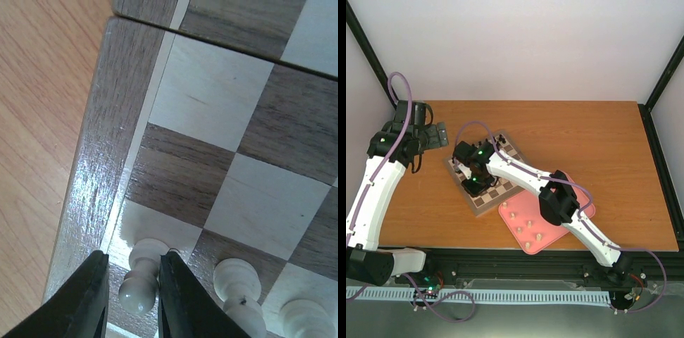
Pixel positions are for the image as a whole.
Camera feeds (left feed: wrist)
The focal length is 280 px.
**Question:** How far left or right should I steer the arm to line up with the cream pawn @ [139, 292]?
**Answer:** 0.001 m to the right

**Question:** How much distance separates the camera from the cream pawn @ [139, 292]?
**Answer:** 0.083 m

